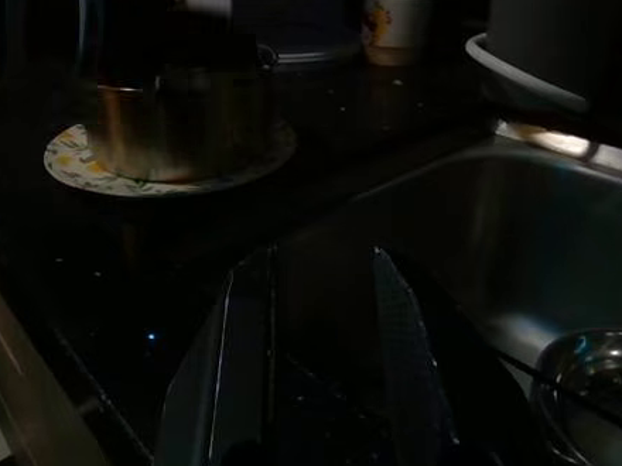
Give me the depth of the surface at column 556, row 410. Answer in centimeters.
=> I'd estimate 47.1 cm.
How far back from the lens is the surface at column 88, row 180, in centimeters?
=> It's roughly 38.0 cm from the lens.
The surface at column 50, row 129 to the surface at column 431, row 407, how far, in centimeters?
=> It's about 49.7 cm.
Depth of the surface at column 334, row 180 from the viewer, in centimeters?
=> Depth: 45.0 cm.
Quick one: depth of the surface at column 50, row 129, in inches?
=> I'd say 19.2 in.
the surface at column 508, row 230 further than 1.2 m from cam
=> no
